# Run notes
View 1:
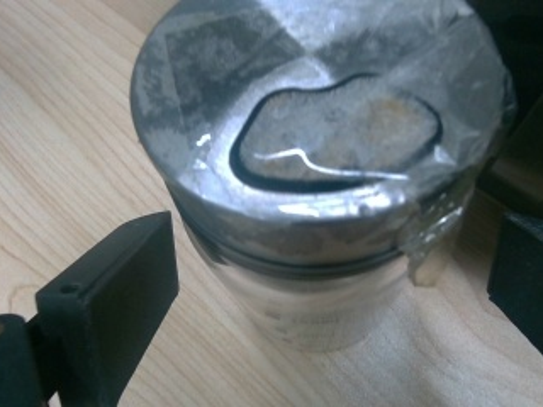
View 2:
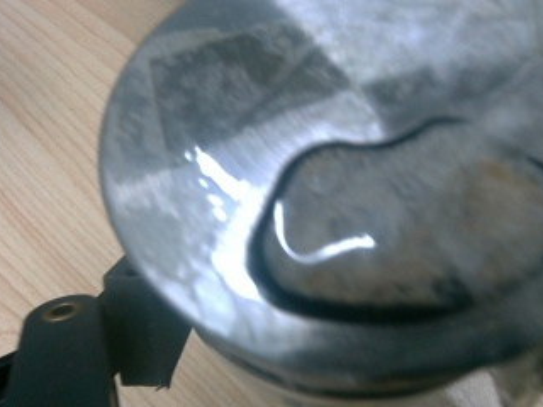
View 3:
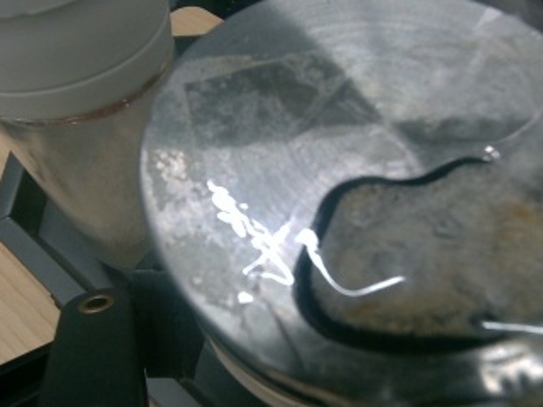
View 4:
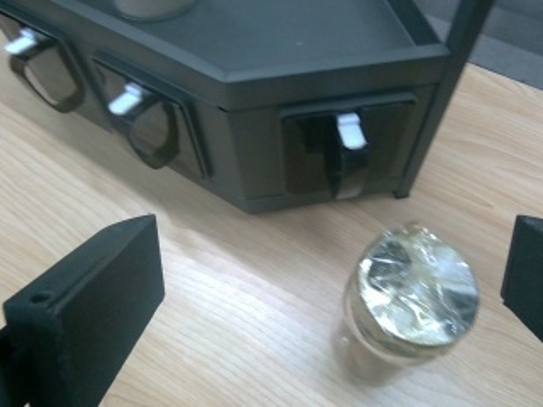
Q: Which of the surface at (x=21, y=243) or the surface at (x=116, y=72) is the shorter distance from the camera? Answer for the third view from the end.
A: surface at (x=21, y=243)
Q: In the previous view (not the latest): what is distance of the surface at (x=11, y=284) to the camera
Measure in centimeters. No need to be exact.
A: 29
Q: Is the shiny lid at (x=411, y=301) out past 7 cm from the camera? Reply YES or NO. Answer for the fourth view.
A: YES
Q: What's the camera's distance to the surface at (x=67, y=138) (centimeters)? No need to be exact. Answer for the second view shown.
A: 17
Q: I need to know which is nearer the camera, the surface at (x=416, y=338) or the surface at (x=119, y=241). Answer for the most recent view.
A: surface at (x=119, y=241)
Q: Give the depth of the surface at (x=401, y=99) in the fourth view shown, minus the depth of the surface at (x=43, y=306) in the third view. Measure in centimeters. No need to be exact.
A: -8
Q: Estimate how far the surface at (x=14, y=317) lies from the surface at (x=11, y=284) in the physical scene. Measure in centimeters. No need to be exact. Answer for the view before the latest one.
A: 3
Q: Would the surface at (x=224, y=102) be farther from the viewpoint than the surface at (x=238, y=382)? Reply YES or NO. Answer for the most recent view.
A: NO
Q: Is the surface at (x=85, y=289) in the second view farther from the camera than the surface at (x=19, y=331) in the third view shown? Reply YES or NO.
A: NO
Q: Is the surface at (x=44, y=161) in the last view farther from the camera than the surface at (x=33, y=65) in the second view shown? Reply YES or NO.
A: YES
